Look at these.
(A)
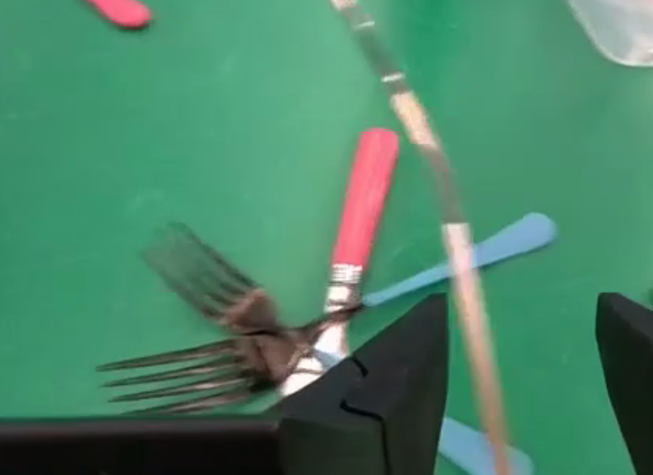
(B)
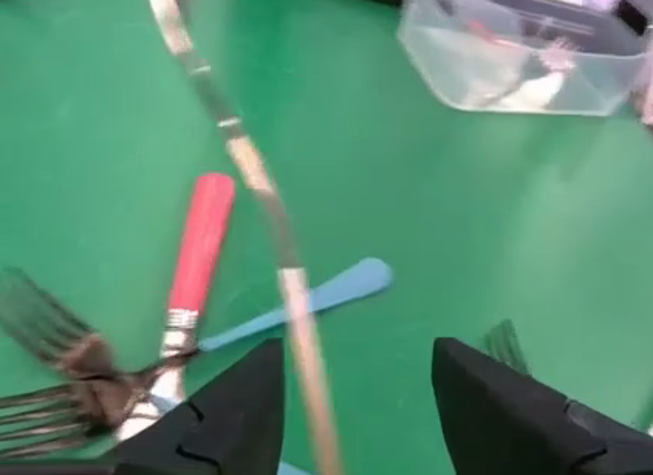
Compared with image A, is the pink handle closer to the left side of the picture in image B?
yes
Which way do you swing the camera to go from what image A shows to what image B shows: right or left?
right
